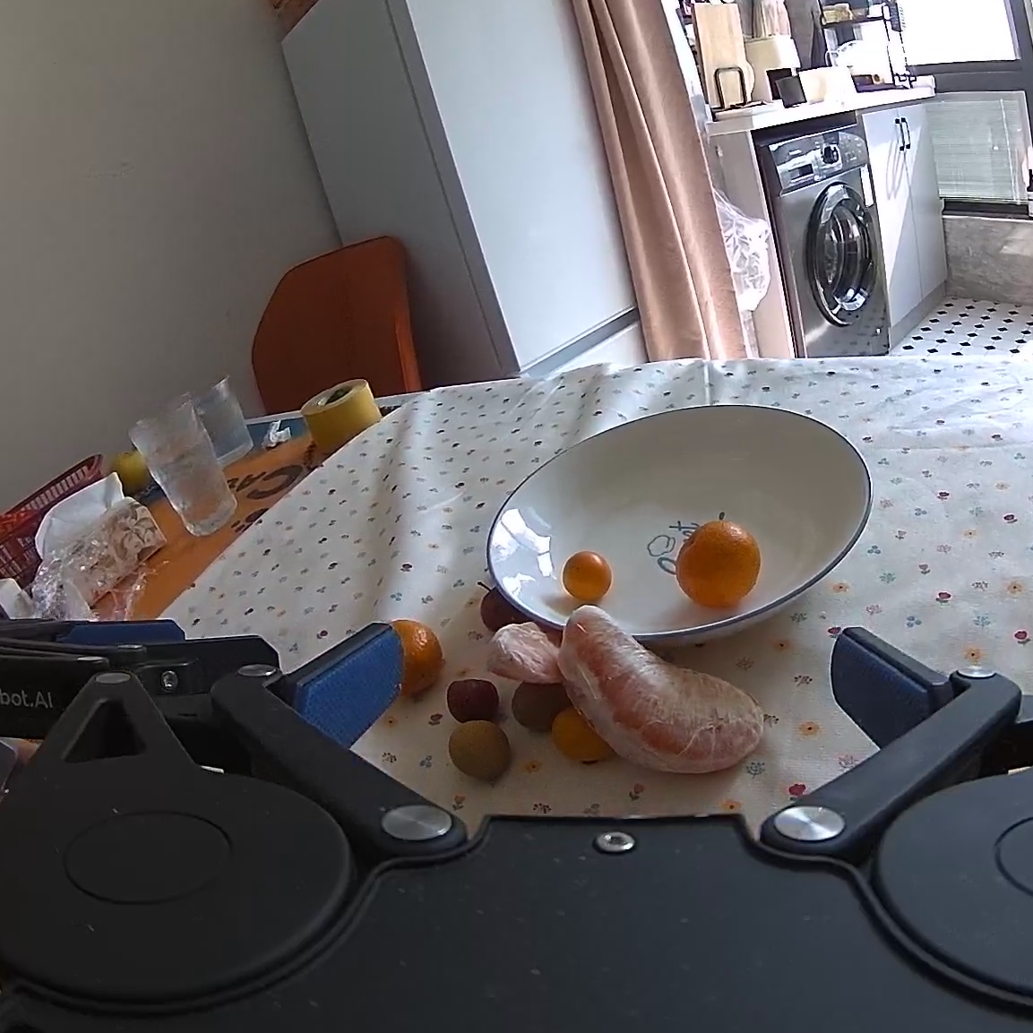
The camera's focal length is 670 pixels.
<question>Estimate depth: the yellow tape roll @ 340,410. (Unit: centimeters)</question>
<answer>64.7 centimeters, roughly.</answer>
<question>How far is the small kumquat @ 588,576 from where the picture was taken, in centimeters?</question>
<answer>The small kumquat @ 588,576 sits about 34.2 centimeters away.</answer>
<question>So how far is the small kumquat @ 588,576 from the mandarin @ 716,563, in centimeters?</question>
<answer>Just about 7.3 centimeters.</answer>
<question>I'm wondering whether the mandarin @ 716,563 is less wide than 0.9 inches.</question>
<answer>No</answer>
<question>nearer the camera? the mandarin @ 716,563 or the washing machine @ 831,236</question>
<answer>The mandarin is the nearer one.</answer>
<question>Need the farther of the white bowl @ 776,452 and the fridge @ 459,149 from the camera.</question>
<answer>I'd go with the fridge.</answer>
